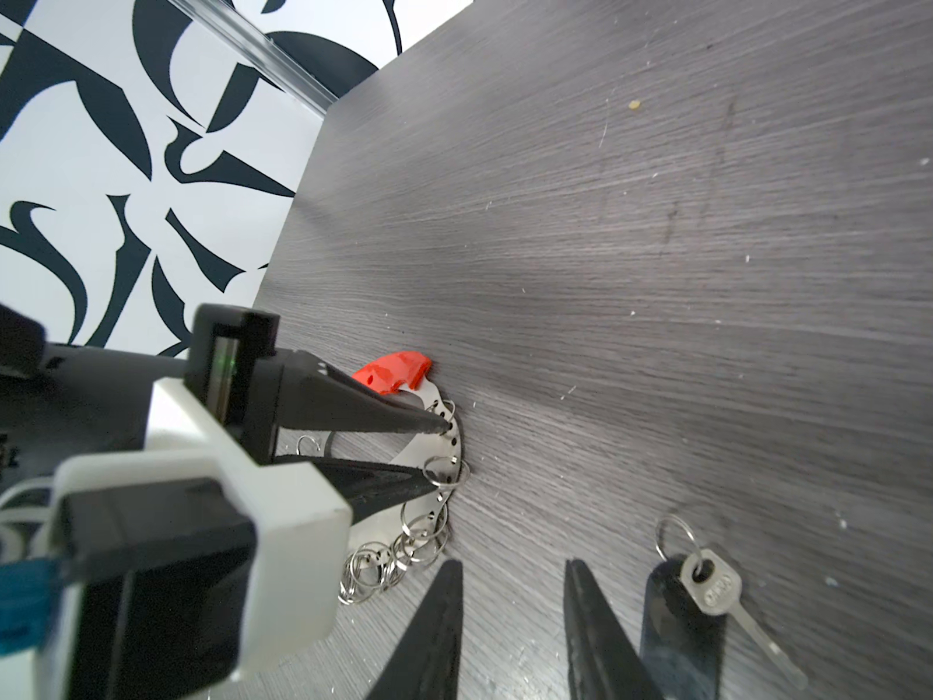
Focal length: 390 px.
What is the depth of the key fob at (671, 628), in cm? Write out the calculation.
Physical size ≈ 2.4 cm
Edge pixels: (642, 626), (723, 633)
Size in the image = √((723 - 642)² + (633 - 626)²) = 81 px
Distance from the camera = focal length × physical size / size in the image = 390 × 2.4 / 81 = 11.6 cm
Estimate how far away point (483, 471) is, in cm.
19.3
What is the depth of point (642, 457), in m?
0.14
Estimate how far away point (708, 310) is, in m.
0.14
